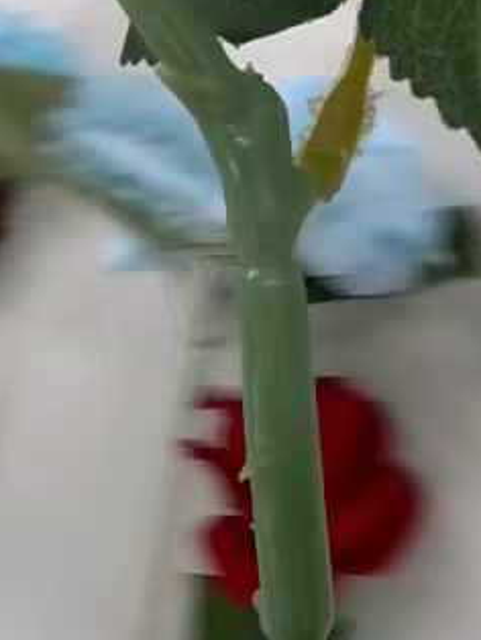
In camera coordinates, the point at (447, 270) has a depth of 31.2 centimetres.
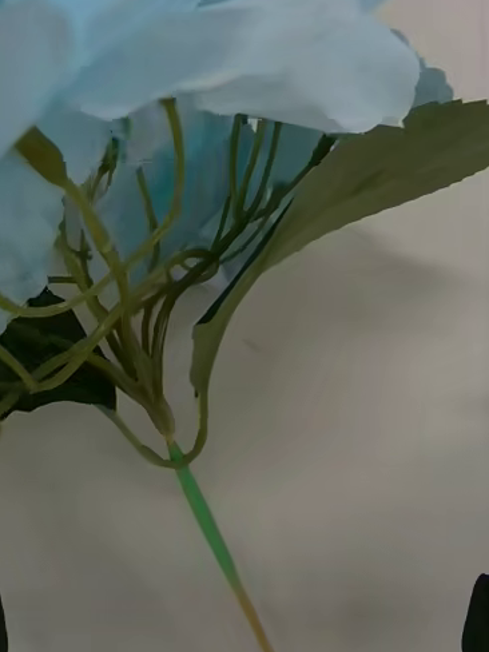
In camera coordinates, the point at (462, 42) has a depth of 20.9 centimetres.
